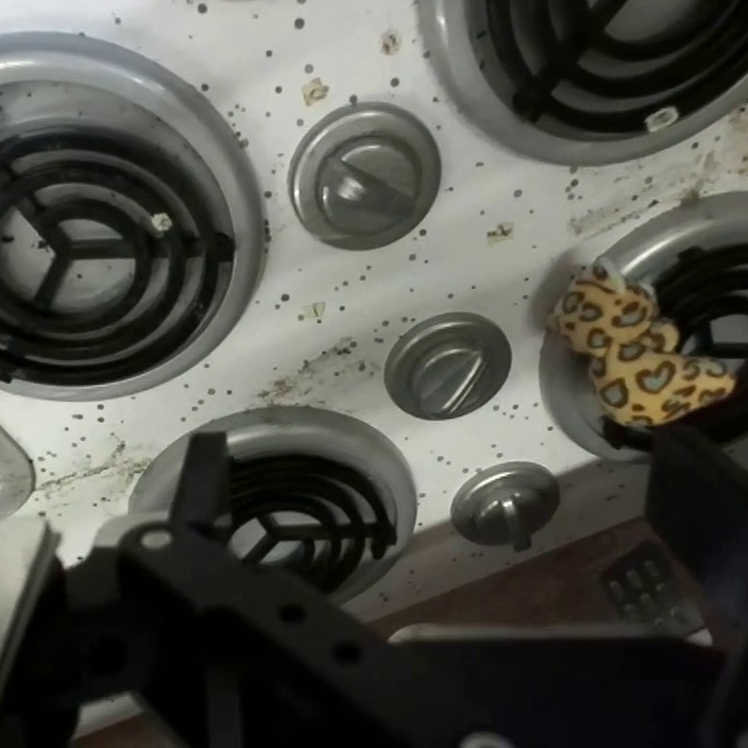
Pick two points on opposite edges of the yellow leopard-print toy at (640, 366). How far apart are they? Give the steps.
Actual size ~ 6.0 cm
Edge pixels: (565, 292), (690, 414)
Size in the image = sqrt((690 - 565)**2 + (414 - 292)**2) = 175 px
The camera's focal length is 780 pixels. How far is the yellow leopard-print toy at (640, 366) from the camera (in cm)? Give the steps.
Distance = focal length * actual size / size in the image = 780 * 6.0 / 175 = 26.7 cm
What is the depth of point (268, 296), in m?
0.299
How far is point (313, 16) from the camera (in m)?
0.241
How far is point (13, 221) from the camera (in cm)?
26.5
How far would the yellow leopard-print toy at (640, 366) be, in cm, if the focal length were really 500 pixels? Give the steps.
Distance = focal length * actual size / size in the image = 500 * 6.0 / 175 = 17.1 cm
